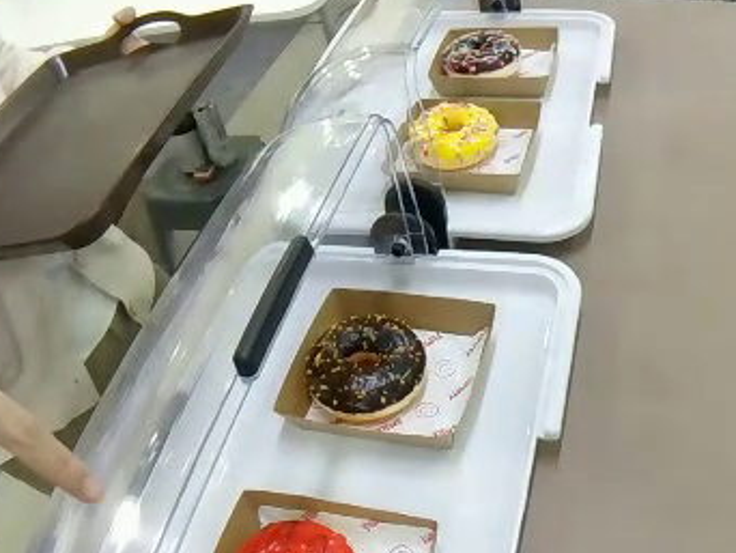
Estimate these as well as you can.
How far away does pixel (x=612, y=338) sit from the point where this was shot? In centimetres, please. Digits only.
59
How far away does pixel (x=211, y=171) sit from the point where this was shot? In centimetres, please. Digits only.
183
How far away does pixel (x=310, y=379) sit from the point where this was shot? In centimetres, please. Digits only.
58
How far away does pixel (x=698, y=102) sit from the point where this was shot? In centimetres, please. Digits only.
81
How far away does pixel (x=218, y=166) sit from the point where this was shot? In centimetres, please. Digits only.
183
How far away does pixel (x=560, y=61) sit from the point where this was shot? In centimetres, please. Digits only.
90
